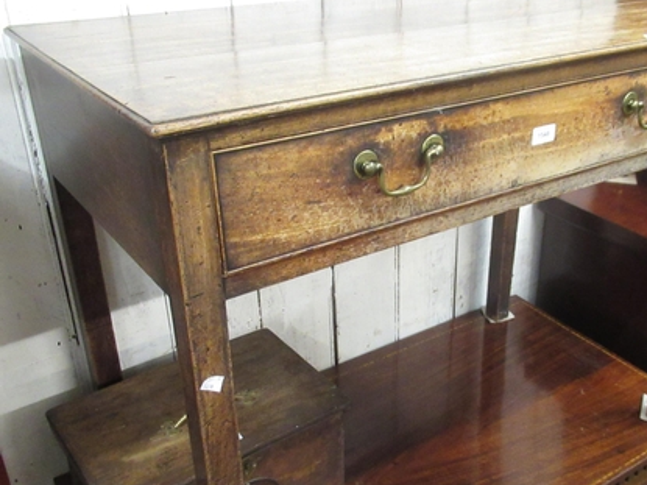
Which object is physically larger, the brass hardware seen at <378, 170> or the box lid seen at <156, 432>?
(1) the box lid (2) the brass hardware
(1) the box lid

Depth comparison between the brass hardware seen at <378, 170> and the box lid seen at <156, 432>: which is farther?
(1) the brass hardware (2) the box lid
(2) the box lid

